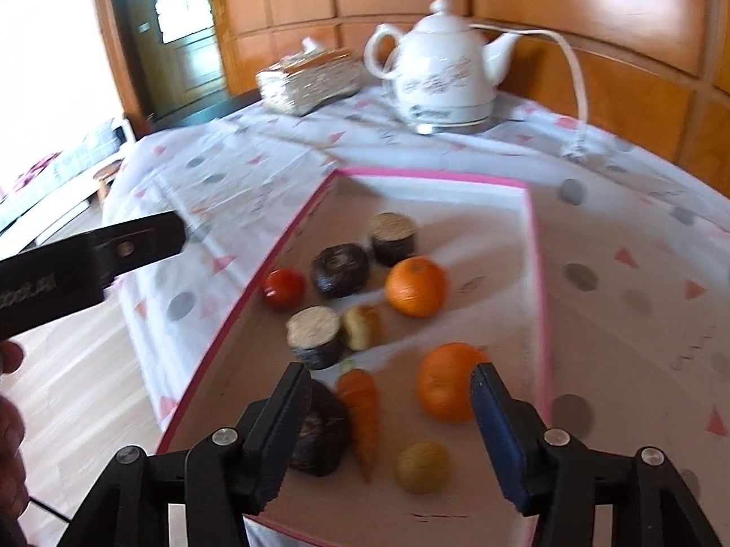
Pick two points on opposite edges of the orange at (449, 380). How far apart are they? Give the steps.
True size ≈ 4.1 cm
Endpoints: (437, 420), (462, 342)
Size in the image = √((462 - 437)² + (420 - 342)²) = 82 px
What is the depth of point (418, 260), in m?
0.22
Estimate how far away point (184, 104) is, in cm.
310.3
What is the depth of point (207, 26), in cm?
284.2
